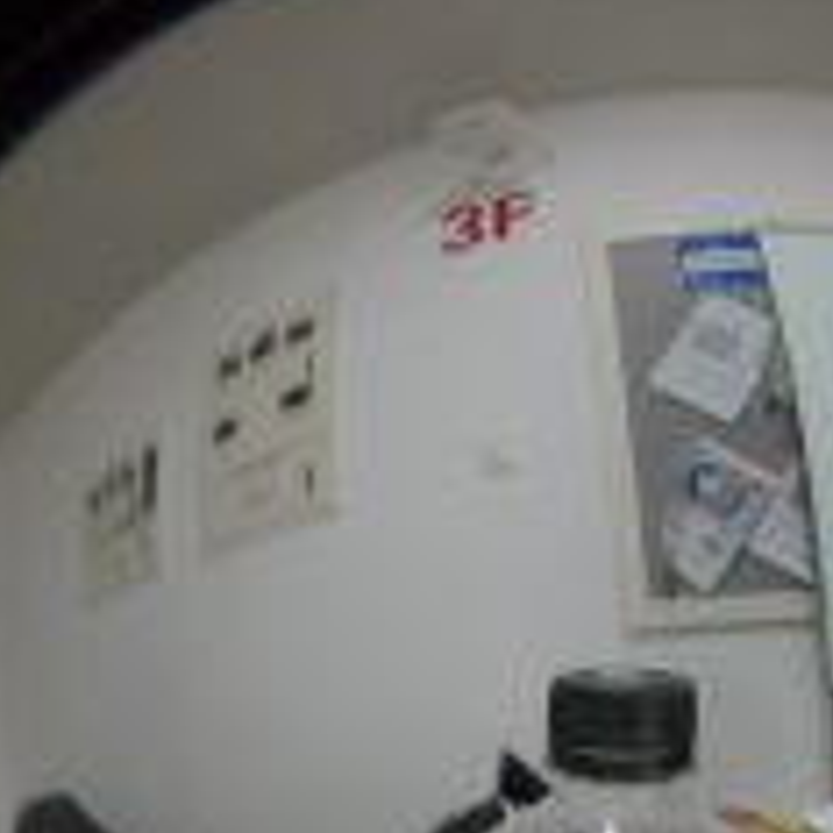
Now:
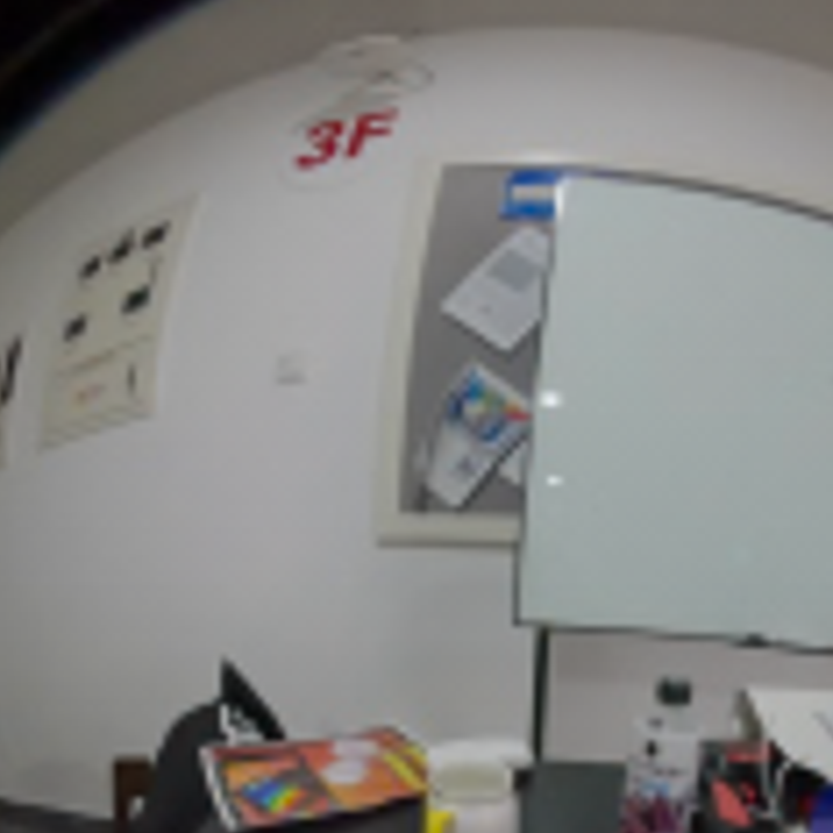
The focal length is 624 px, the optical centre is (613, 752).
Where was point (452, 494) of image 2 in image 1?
[702, 577]
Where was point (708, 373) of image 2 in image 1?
out of view
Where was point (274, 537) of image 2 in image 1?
[506, 638]
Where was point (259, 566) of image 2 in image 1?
[493, 670]
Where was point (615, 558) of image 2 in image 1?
out of view
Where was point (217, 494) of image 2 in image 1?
[433, 597]
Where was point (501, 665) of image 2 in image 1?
[773, 754]
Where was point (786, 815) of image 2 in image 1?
out of view
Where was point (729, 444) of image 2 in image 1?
out of view
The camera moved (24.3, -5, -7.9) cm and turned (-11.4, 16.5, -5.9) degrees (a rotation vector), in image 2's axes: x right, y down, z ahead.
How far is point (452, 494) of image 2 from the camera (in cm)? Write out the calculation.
Match in image 1: (702, 577)
Lens distortion: too large to triangulate
Depth ≈ 130.7 cm
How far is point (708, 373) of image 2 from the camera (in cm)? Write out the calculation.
Match in image 1: out of view, so can't triangulate
Depth ≈ 91.3 cm
